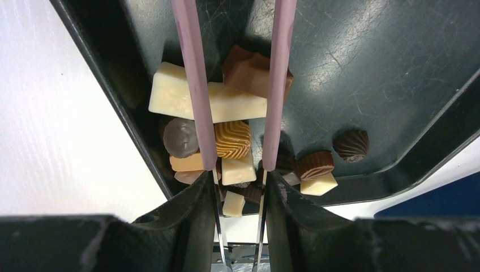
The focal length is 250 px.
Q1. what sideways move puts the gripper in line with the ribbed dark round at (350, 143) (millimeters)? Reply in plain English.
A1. To be in line with the ribbed dark round at (350, 143), the fingertips should slide 88 millimeters to the right.

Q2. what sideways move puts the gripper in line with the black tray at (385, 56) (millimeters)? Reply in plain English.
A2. To be in line with the black tray at (385, 56), the fingertips should slide 87 millimeters to the right.

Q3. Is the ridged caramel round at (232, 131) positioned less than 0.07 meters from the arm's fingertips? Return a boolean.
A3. true

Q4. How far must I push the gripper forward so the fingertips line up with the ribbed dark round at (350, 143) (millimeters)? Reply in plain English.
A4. Only counting the approach direction, the ribbed dark round at (350, 143) is forward of the fingertip plane by 40 millimeters.

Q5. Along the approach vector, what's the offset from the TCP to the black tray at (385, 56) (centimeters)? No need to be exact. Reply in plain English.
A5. The gripper's remaining advance to be level with the black tray at (385, 56) is 5 centimeters.

